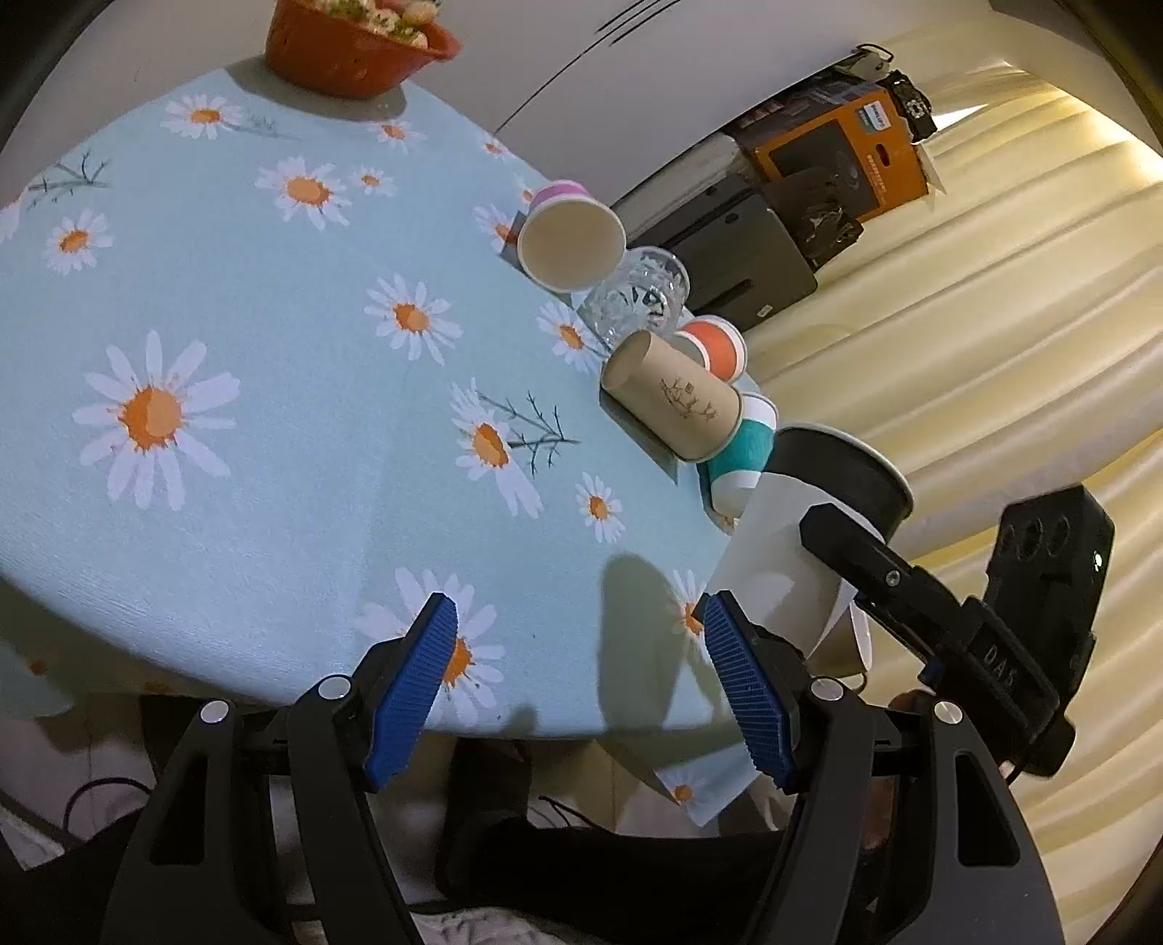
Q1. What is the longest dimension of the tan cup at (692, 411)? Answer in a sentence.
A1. In real life, the tan cup at (692, 411) is about 10.3 cm long.

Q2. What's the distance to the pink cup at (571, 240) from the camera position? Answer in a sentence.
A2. The camera sees the pink cup at (571, 240) at a depth of 28.0 cm.

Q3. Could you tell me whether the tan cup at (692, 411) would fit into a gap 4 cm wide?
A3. no

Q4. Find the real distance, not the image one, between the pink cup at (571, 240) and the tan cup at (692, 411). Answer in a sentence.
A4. The distance of the pink cup at (571, 240) from the tan cup at (692, 411) is about 14.6 cm.

